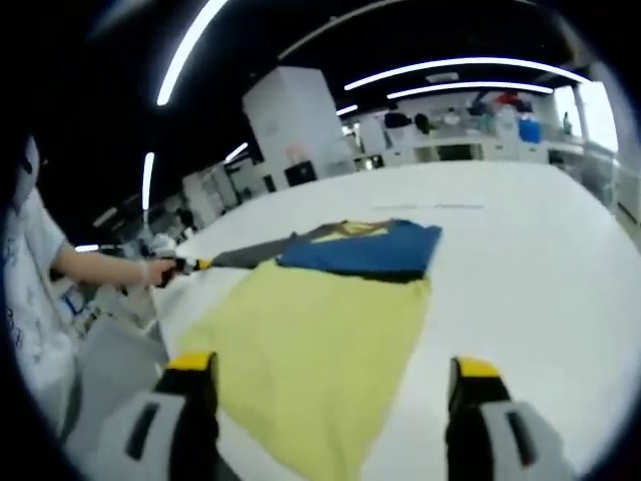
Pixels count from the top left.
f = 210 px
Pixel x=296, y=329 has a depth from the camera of 25.6 cm.
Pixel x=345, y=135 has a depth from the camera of 311.7 cm.
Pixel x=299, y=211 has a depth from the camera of 77.8 cm.
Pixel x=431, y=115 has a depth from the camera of 454.2 cm.
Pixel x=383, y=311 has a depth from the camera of 23.5 cm.
